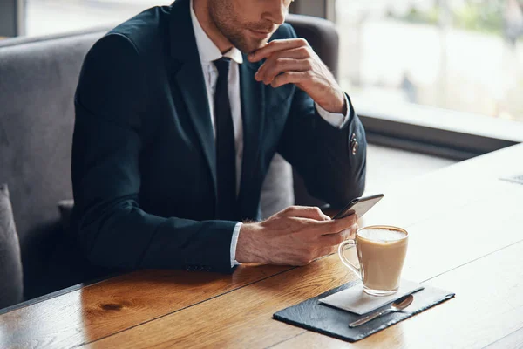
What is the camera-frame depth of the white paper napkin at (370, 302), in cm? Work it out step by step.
Edges: (318, 301), (423, 287)
True span parallel to the image plane ≈ 16.1 cm
Apparent span = sqrt((423 - 318)^2 + (301 - 287)^2) = 106 px
Focal length ≈ 1280 px
Depth = focal length * true span / apparent span = 1280 * 16.1 / 106 = 194.4 cm
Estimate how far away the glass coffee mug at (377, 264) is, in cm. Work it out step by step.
Edges: (337, 251), (406, 251)
True span parallel to the image plane ≈ 10.7 cm
Apparent span = 406 - 337 = 69 px
Depth = focal length * true span / apparent span = 1280 * 10.7 / 69 = 198.5 cm
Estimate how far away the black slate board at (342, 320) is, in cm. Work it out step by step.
Edges: (273, 318), (454, 294)
True span parallel to the image plane ≈ 27.1 cm
Apparent span = sqrt((454 - 273)^2 + (318 - 294)^2) = 183 px
Depth = focal length * true span / apparent span = 1280 * 27.1 / 183 = 189.6 cm
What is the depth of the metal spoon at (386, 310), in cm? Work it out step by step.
Edges: (349, 327), (413, 296)
True span parallel to the image plane ≈ 10.7 cm
Apparent span = sqrt((413 - 349)^2 + (327 - 296)^2) = 71 px
Depth = focal length * true span / apparent span = 1280 * 10.7 / 71 = 192.9 cm
